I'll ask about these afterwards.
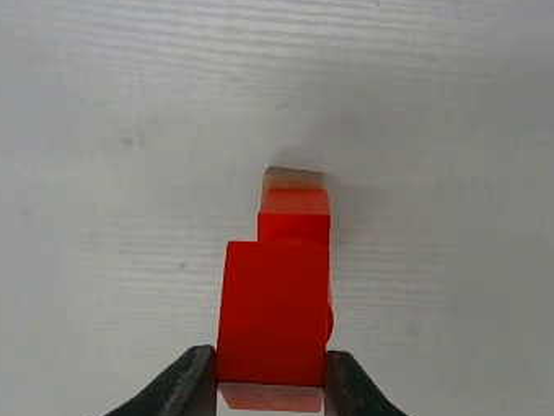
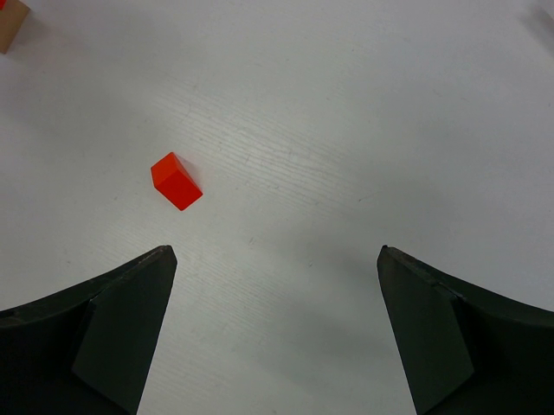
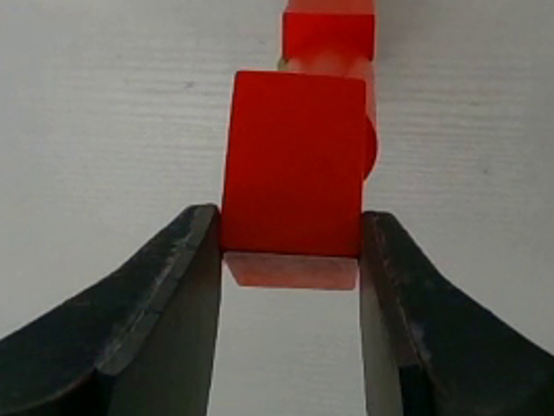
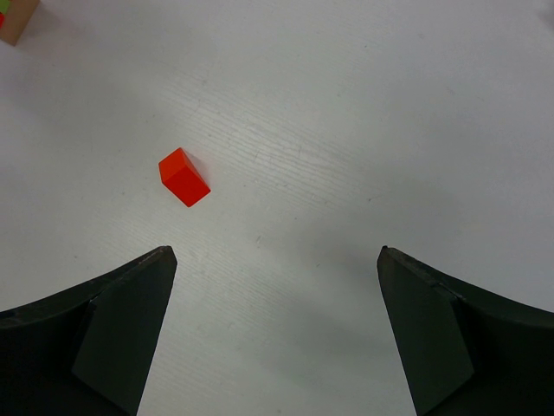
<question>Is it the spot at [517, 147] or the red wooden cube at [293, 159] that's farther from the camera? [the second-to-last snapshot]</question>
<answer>the spot at [517, 147]</answer>
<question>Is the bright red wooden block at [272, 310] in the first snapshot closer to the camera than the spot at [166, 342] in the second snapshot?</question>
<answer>yes</answer>
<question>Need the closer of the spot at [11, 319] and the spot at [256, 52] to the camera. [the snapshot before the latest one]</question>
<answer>the spot at [256, 52]</answer>
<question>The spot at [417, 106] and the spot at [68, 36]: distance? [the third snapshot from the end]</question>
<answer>31.9 centimetres</answer>
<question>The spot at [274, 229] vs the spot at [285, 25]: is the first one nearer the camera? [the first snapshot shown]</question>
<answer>yes</answer>
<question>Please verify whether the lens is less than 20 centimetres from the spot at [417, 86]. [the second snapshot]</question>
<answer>no</answer>
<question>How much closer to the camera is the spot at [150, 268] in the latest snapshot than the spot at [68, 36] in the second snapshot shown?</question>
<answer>18.8 centimetres</answer>
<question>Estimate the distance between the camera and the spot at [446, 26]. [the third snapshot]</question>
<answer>27.8 centimetres</answer>
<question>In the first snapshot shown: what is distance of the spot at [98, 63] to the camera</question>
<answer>28.1 centimetres</answer>
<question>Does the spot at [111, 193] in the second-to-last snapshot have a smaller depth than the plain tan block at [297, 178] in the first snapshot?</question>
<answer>no</answer>
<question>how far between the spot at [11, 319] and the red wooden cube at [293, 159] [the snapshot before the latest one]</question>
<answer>23.7 centimetres</answer>
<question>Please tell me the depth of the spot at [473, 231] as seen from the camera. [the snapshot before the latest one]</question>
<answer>30.9 centimetres</answer>
